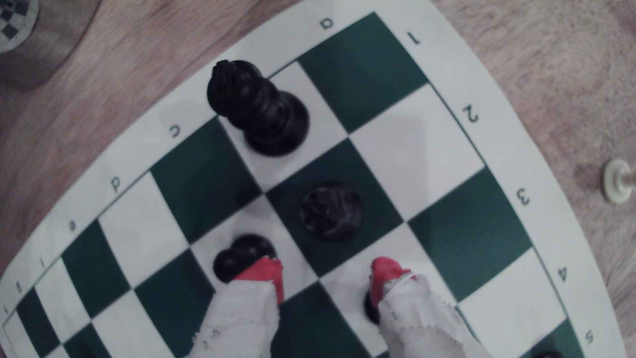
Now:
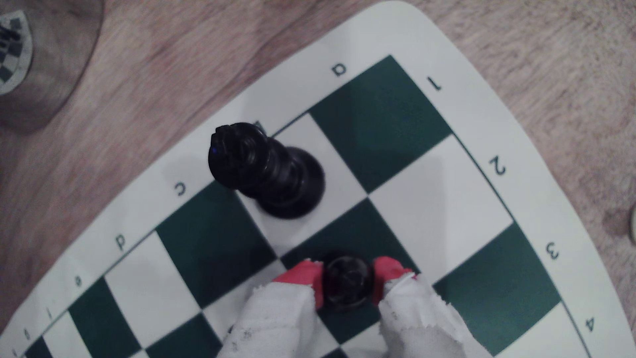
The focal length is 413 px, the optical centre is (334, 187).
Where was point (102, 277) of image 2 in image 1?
[96, 220]
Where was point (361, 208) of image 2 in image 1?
[342, 148]
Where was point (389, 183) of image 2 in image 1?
[369, 125]
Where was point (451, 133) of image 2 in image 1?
[427, 83]
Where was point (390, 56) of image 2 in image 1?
[373, 13]
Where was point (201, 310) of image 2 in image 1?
[189, 246]
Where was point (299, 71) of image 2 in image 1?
[289, 24]
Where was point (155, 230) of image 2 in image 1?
[149, 170]
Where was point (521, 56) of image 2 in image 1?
[497, 18]
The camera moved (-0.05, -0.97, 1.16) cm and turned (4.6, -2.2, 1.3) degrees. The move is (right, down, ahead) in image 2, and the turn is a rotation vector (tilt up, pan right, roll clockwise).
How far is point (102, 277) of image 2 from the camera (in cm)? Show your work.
Match in image 1: (96, 220)
Lens distortion: too large to triangulate
Estimated depth ≈ 14.8 cm
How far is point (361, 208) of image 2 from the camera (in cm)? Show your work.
Match in image 1: (342, 148)
Lens distortion: small
With the camera's turn undone = (342, 148) rotated by (-4.6, 2.2, -1.3) degrees = (357, 181)
Disparity in y = 181 - 208 = -27 px
Pixels from centre = 181 - 187 = -6 px
Depth = (focal length * move down - pixels from centre * move ahead) / disparity = (413 * (-0.97) - (-6) * 1.16) / (-27) = (-400.61 - (-6.96)) / (-27) = -393.65 / (-27) = 14.6 cm
